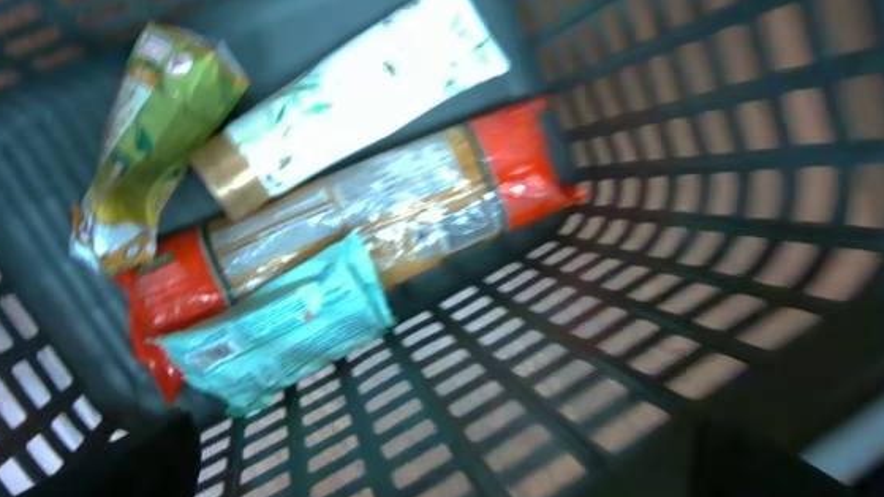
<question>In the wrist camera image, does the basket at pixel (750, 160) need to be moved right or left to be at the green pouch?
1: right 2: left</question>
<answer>2</answer>
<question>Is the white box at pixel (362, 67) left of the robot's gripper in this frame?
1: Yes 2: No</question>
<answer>1</answer>
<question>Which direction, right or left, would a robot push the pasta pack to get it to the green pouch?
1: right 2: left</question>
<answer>2</answer>
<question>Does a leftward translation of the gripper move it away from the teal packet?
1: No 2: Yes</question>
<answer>1</answer>
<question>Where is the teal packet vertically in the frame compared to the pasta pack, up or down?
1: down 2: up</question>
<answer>1</answer>
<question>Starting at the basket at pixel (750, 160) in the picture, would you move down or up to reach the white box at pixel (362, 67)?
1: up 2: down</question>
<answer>1</answer>
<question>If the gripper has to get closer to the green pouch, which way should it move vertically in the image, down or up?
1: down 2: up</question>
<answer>2</answer>
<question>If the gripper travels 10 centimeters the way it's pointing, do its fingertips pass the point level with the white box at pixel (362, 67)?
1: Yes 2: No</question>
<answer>2</answer>
